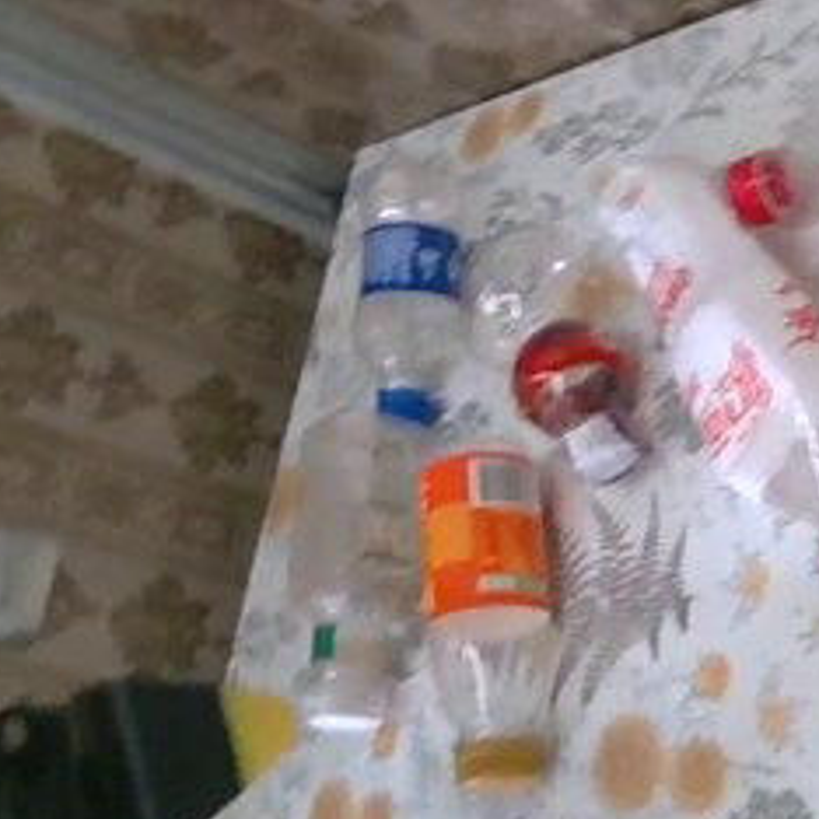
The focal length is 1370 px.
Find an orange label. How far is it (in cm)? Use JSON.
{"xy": [477, 495], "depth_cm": 63.9}
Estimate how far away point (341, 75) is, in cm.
87.9
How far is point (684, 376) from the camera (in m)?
0.596
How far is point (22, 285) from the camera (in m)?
0.867
